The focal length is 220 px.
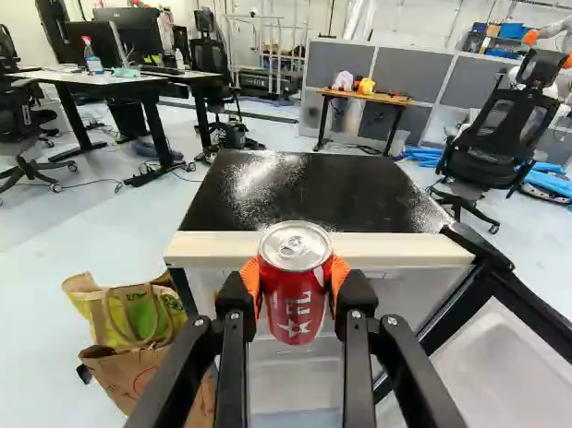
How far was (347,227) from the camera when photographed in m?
0.347

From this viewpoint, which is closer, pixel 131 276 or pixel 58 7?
pixel 131 276

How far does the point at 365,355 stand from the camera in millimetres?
99

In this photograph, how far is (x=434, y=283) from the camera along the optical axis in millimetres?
355

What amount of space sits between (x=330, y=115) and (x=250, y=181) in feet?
9.999

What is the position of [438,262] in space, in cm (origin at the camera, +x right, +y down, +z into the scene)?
(22.0, 7.0, 30.7)

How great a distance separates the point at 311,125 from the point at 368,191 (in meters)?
3.204

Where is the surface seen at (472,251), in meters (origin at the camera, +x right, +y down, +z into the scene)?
(0.275, 0.055, 0.311)

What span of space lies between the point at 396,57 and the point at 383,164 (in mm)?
2823

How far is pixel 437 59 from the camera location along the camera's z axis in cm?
249.9

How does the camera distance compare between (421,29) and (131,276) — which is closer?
(131,276)

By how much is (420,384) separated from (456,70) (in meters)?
3.531

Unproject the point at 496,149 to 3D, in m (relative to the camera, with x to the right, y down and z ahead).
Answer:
(1.418, -0.433, 1.437)

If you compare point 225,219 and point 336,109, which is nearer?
point 225,219

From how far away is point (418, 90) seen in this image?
2703 mm

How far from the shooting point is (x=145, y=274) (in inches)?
47.36

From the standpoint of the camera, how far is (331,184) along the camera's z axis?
46.5cm

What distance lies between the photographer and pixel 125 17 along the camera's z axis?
174.3cm

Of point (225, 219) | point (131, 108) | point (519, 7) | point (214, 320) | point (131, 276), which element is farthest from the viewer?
point (519, 7)

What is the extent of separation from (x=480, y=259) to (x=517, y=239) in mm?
2095

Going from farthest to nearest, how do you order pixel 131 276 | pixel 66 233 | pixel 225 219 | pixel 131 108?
pixel 131 108, pixel 66 233, pixel 131 276, pixel 225 219

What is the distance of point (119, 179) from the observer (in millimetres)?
2042

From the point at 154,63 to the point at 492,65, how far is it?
3450 mm
